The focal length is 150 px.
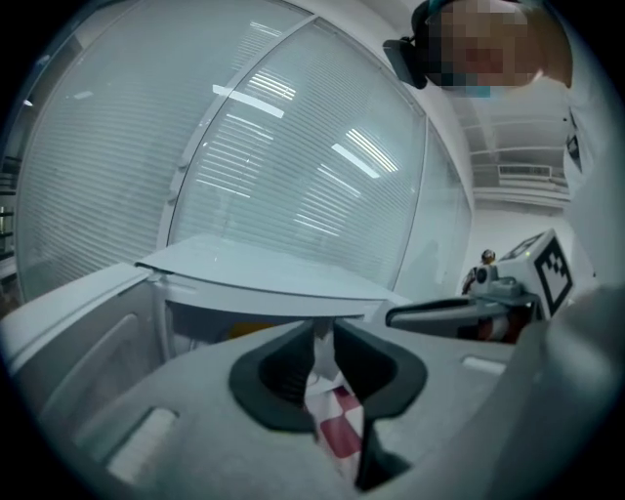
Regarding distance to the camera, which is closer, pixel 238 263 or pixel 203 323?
pixel 238 263

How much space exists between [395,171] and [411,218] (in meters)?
0.347

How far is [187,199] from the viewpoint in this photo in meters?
0.347

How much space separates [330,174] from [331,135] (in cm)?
17.7

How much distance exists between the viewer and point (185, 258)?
0.151m

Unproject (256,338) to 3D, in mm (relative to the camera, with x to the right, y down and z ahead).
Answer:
(-35, 52, 74)

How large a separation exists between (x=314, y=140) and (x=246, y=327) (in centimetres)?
68.4

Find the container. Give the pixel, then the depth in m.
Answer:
(244, 327), 0.348 m

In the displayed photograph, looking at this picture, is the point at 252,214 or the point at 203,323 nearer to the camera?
the point at 203,323

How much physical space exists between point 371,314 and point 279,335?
0.241 m

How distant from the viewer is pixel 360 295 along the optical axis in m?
0.263

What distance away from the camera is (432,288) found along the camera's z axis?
1354 mm

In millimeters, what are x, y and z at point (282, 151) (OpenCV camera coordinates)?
(-120, -340, 457)

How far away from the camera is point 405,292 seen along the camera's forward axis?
3.397ft

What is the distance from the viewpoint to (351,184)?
2.024 ft

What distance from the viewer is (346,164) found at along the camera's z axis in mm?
587

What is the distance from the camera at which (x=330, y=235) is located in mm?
612
